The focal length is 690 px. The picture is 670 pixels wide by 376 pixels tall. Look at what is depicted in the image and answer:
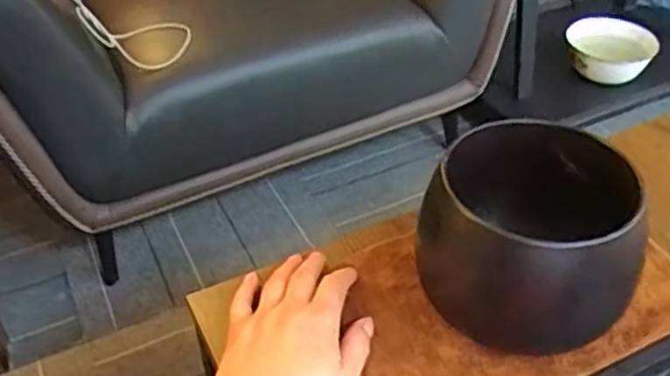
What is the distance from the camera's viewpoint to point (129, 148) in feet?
3.672

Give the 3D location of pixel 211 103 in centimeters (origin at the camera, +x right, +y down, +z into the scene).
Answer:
(-20.8, -14.2, 116.5)

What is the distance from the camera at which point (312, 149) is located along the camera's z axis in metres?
1.269

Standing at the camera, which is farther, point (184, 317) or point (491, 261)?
point (184, 317)

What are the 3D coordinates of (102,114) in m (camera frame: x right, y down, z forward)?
(-0.339, -0.107, 1.011)

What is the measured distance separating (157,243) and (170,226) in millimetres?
44

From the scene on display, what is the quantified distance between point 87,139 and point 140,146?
100 mm

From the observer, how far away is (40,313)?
1165 mm

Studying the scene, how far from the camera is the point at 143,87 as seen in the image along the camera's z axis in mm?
1118

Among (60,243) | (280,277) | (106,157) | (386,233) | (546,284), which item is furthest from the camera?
(60,243)

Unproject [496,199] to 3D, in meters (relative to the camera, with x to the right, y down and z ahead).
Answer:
(0.124, 0.009, 0.531)

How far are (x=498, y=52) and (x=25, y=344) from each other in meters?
1.033

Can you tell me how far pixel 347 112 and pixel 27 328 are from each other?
0.676 meters

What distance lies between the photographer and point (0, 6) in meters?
0.800

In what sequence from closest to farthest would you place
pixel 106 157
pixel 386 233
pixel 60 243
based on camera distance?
1. pixel 386 233
2. pixel 106 157
3. pixel 60 243

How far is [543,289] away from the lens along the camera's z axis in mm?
426

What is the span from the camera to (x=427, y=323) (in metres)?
0.503

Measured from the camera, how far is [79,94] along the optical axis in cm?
94.3

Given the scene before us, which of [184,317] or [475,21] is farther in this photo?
[475,21]

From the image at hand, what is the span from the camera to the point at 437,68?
1.380 meters

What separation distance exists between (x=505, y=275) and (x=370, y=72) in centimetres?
90.8

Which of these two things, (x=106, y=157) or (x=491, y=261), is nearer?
(x=491, y=261)

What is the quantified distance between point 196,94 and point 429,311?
0.729 metres
